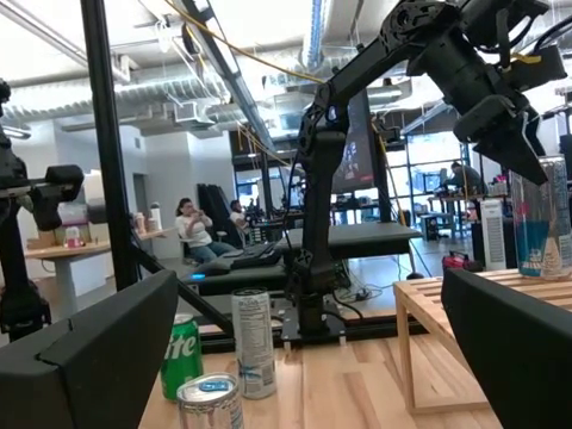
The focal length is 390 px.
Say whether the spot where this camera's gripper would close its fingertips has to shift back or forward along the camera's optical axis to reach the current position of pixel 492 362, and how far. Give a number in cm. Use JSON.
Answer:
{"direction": "back", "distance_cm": 2.2}

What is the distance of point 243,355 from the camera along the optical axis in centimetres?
57.1

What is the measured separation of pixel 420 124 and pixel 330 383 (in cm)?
479.4

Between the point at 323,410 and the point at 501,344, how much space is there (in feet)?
1.630

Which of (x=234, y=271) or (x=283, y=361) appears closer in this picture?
(x=283, y=361)

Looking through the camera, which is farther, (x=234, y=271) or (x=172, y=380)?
(x=234, y=271)

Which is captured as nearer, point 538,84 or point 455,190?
point 538,84

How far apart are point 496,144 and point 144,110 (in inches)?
209.70

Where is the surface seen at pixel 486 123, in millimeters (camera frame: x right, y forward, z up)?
(201, 392, 91)

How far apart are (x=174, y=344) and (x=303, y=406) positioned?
20.6 centimetres

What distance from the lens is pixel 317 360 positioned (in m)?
0.683

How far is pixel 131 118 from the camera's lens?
5.142 m

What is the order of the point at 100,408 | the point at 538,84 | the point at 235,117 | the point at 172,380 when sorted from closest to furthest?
the point at 100,408
the point at 538,84
the point at 172,380
the point at 235,117

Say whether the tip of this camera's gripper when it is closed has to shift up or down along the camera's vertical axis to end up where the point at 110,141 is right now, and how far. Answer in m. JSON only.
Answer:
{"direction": "up", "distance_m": 0.158}

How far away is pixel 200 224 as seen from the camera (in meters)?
3.682

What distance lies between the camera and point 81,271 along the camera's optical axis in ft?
9.725

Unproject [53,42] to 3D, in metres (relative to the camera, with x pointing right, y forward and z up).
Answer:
(-2.205, 3.622, 1.630)

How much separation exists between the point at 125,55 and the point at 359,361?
462.5 centimetres

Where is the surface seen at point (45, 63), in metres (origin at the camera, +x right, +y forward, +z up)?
(-2.634, 4.196, 1.654)

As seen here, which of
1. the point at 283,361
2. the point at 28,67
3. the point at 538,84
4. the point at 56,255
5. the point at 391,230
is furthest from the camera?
the point at 28,67

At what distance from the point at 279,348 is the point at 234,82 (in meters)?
3.867

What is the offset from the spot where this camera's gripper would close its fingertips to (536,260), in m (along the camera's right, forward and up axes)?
(0.268, 0.322, -0.031)

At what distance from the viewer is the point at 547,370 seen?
0.235 feet

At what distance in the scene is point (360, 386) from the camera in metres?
0.576

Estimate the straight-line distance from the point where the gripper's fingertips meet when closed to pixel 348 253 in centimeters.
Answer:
111.9

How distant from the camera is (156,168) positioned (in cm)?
513.9

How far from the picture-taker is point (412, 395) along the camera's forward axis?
1.627 ft
